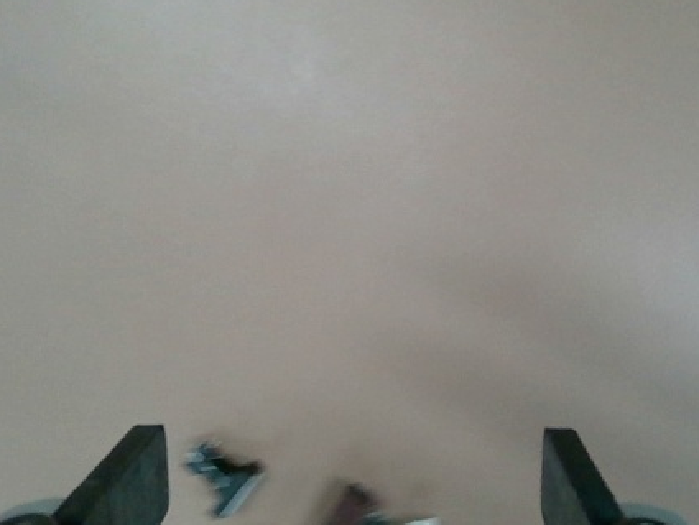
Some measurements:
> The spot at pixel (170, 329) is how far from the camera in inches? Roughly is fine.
24
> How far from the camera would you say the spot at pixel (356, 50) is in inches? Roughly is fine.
22
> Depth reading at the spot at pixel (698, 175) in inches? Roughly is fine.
21
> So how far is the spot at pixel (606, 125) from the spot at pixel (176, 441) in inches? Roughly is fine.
19
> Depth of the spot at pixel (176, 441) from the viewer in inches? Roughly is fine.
24
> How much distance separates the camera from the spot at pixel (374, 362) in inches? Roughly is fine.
23
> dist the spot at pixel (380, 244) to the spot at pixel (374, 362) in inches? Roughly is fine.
4
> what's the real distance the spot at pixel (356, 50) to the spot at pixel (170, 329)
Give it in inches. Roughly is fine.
12
